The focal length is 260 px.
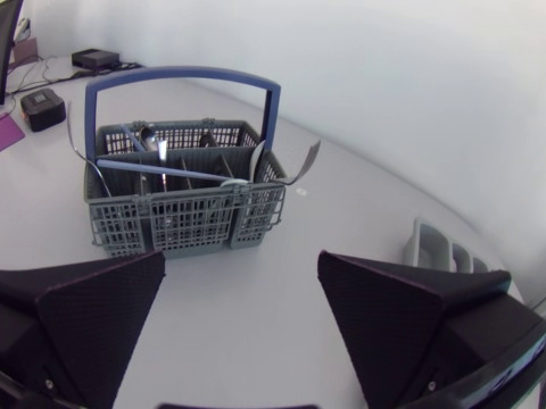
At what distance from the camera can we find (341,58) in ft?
1.820

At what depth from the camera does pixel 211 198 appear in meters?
0.258

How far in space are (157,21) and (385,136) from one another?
839 millimetres

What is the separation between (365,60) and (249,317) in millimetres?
599

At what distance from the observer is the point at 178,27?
668 millimetres

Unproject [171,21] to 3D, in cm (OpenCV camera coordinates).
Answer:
(-32.7, -61.9, 65.9)

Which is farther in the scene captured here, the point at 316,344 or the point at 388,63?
the point at 388,63

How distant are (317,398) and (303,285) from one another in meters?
0.154

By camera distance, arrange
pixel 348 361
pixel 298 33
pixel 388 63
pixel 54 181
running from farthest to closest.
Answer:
pixel 298 33
pixel 388 63
pixel 54 181
pixel 348 361

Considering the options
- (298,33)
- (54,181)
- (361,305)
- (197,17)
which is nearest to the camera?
(361,305)

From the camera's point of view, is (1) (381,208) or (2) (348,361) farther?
(1) (381,208)

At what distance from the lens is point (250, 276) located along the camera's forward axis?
0.326 metres

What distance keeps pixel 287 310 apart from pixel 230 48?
0.699 m

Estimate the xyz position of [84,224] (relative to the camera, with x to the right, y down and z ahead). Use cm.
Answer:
(-26.7, 3.2, 29.8)

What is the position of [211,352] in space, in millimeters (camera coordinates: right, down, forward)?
(-62, 161, 240)

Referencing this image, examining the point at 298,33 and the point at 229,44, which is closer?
the point at 298,33

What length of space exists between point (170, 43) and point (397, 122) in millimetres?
762

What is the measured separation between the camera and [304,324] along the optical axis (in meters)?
0.295

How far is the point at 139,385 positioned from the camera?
0.187 meters

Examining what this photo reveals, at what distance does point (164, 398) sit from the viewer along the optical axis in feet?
0.614

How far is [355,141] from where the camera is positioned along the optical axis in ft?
2.171

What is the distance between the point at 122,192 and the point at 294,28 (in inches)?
22.67

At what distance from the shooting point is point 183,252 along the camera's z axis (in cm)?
30.7
